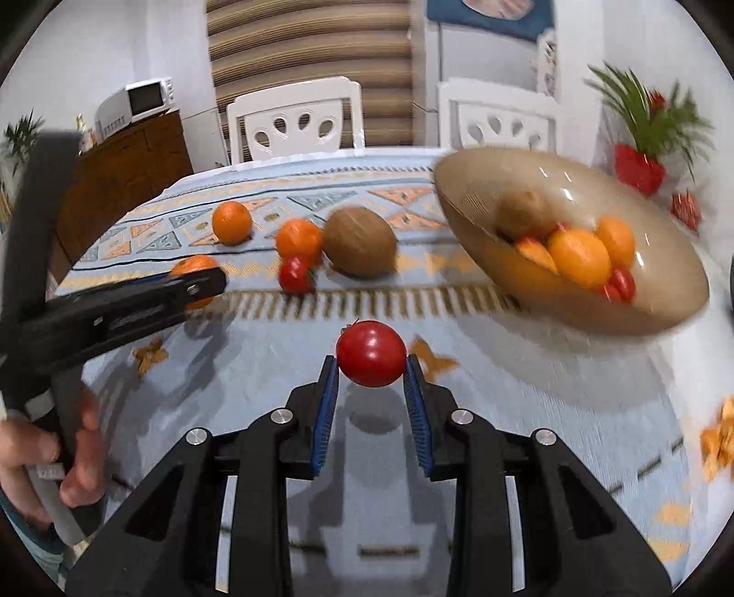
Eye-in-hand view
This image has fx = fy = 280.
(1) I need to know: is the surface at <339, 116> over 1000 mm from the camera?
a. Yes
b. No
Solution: b
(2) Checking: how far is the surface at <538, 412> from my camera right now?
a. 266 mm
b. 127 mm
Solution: b
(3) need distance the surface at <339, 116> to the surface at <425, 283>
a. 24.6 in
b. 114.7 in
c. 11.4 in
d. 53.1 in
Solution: a
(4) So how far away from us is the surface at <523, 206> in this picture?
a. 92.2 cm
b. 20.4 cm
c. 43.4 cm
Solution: b
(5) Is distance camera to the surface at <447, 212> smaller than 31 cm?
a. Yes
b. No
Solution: a
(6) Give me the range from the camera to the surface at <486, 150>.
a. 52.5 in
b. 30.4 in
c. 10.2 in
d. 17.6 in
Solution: c
